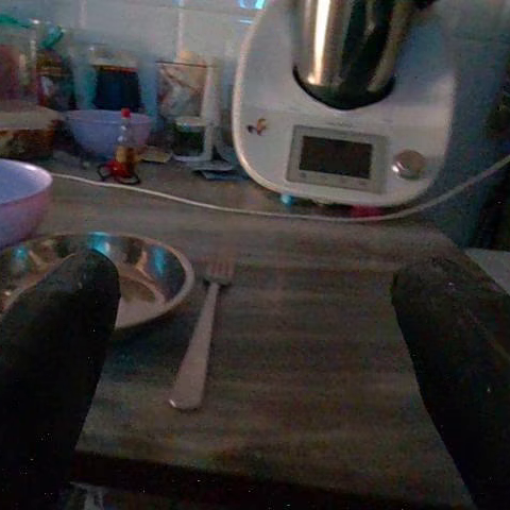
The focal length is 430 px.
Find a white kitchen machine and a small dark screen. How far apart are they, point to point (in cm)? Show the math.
White kitchen machine: at (361, 118), depth ≈ 56.0 cm
Small dark screen: at (334, 157), depth ≈ 54.5 cm
Difference across the image ≈ 6.7 cm
Depth difference = 56.0 − 54.5 = 1.5 cm
Total distance = √(difference across the image² + depth difference²) = √(6.7² + 1.5²) = 6.9 cm
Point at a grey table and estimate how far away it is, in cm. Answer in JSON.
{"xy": [329, 372], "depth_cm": 24.5}
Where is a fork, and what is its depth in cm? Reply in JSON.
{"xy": [199, 345], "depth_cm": 25.5}
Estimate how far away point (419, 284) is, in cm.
8.8
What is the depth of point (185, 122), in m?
0.696
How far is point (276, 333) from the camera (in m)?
0.277
